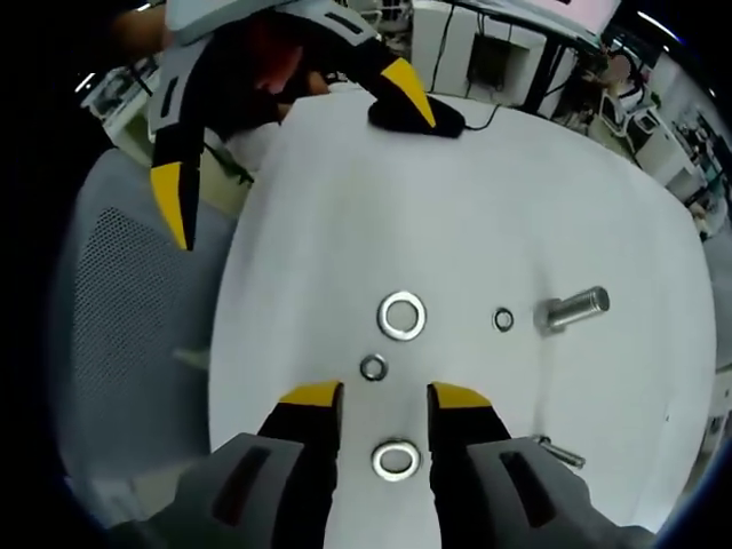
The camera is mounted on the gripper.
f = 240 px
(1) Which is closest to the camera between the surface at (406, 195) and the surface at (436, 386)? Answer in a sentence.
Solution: The surface at (406, 195) and the surface at (436, 386) differ in depth, and the closer of them is the surface at (436, 386).
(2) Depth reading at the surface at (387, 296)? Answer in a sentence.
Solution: The distance from the camera to the surface at (387, 296) is 0.178 m.
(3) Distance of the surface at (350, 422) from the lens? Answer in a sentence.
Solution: The distance from the camera to the surface at (350, 422) is 0.150 m.
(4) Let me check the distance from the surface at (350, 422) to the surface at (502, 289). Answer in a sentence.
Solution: The distance from the surface at (350, 422) to the surface at (502, 289) is 0.154 m.
